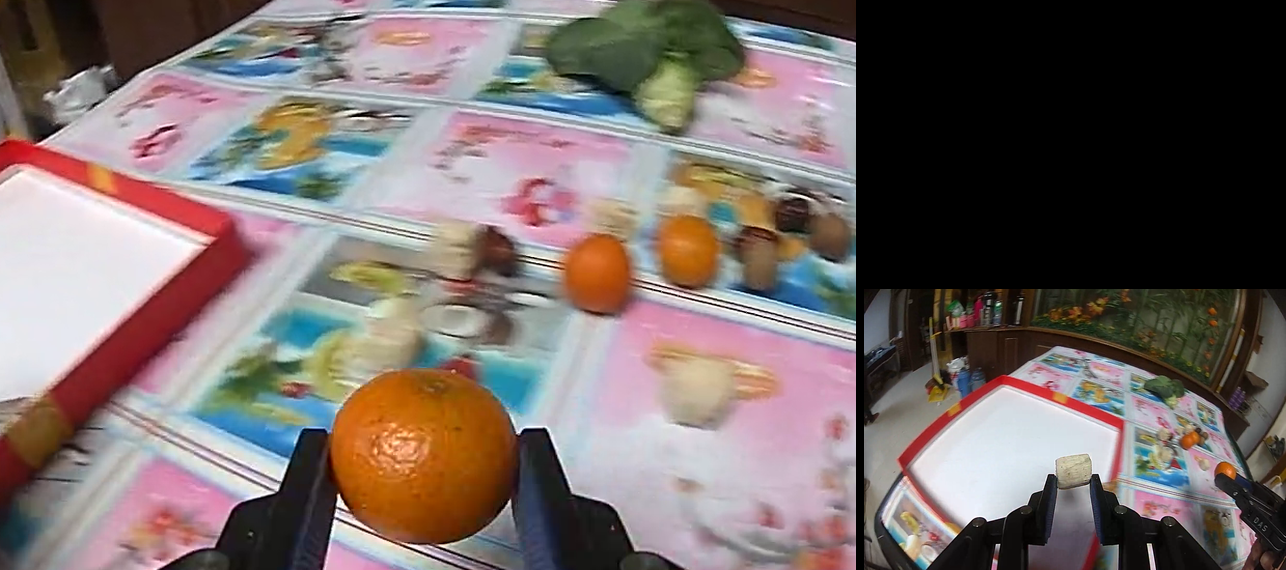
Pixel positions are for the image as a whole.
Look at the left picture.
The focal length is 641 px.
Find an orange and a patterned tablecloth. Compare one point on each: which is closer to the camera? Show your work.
Orange: pixel (425, 468), depth ≈ 9.5 cm
Patterned tablecloth: pixel (739, 436), depth ≈ 20.1 cm
Comparison: 9.5 < 20.1
Closer: orange
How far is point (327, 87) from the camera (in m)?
0.457
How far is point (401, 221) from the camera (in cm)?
31.3
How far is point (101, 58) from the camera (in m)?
1.826
